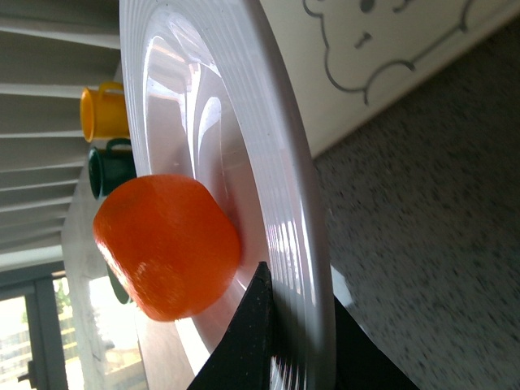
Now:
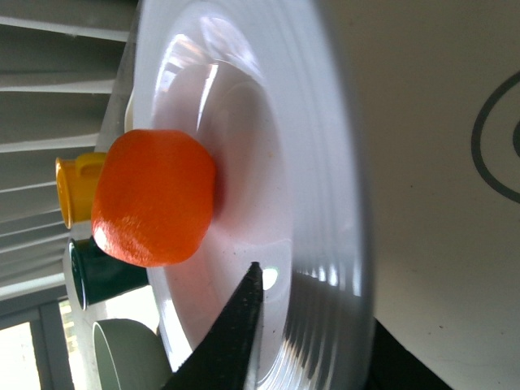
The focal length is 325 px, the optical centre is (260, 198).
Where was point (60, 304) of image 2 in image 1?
[54, 281]
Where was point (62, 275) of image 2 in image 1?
[58, 250]
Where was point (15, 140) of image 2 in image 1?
[42, 84]
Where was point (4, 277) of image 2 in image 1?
[6, 244]
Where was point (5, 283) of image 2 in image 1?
[5, 252]
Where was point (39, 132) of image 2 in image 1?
[60, 80]
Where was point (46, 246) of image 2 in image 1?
[48, 211]
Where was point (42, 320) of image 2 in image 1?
[37, 294]
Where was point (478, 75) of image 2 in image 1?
out of view
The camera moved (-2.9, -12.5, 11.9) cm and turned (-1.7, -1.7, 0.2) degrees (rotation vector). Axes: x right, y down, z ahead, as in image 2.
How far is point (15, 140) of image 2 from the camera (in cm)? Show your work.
Same point in image 1: (42, 84)
Lens distortion: small
With the camera's turn undone = (42, 84) rotated by (1.7, 1.7, -0.2) degrees = (53, 76)
Shift in y = 76 - 140 = -64 px
Pixels from centre = 76 - 198 = -122 px
Depth = (focal length * move down - pixels from centre * move ahead) / shift = (325 * (-12.5) - (-122) * 11.9) / (-64) = (-4062.5 - (-1451.8)) / (-64) = -2610.7 / (-64) = 40.8 cm
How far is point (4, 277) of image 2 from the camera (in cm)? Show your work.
Same point in image 1: (6, 244)
Lens distortion: small
With the camera's turn undone = (6, 244) rotated by (1.7, 1.7, -0.2) degrees = (22, 234)
Shift in y = 234 - 277 = -43 px
Pixels from centre = 234 - 198 = 36 px
Depth = (focal length * move down - pixels from centre * move ahead) / shift = (325 * (-12.5) - 36 * 11.9) / (-43) = (-4062.5 - 428.4) / (-43) = -4490.9 / (-43) = 104.4 cm
